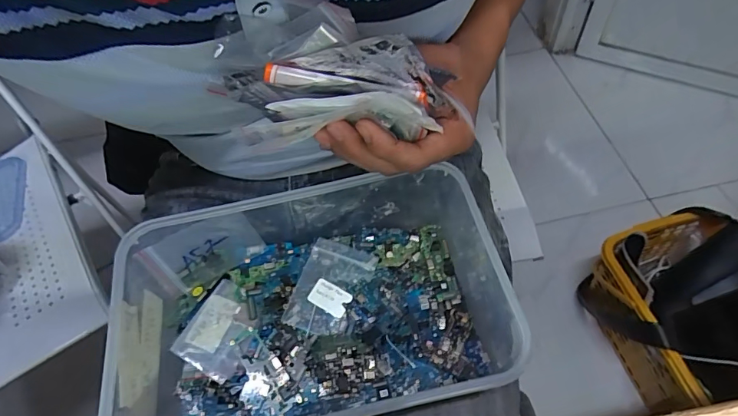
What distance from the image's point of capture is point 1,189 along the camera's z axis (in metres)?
0.666

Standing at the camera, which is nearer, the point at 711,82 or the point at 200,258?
the point at 200,258

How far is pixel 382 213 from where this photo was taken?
386mm

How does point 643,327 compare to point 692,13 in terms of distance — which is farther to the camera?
point 692,13

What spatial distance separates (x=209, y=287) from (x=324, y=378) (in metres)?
0.118

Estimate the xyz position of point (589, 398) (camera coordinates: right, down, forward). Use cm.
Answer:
(44.9, 38.8, 91.3)

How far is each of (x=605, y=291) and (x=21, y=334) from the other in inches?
35.04

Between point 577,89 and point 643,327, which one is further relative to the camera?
point 577,89

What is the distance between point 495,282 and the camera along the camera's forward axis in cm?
36.5

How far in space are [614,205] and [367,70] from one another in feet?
3.337

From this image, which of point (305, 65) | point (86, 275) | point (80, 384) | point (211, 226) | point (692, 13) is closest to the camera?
point (305, 65)

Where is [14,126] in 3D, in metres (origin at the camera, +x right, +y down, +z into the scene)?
(-1.016, -0.234, 1.283)

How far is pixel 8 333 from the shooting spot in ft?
1.767

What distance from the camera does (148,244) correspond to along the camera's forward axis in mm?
327

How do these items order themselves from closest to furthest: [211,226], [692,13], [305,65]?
1. [305,65]
2. [211,226]
3. [692,13]

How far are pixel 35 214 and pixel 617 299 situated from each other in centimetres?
92.2

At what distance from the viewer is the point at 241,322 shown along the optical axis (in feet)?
1.094

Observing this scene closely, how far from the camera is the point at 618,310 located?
76.9cm

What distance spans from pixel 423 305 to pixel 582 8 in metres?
1.150

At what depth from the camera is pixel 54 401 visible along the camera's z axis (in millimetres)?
895

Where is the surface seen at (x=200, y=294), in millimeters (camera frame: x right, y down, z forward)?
(-133, 68, 354)

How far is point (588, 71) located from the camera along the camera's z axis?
48.79 inches

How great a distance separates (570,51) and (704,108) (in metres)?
0.368
